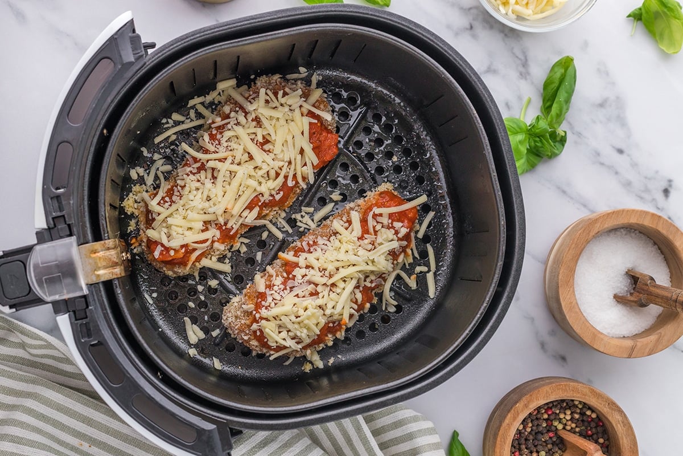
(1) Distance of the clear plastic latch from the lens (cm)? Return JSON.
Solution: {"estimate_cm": 47.2}
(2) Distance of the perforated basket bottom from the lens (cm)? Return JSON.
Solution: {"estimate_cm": 58.5}
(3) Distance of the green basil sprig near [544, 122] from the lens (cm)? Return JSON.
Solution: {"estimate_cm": 59.2}
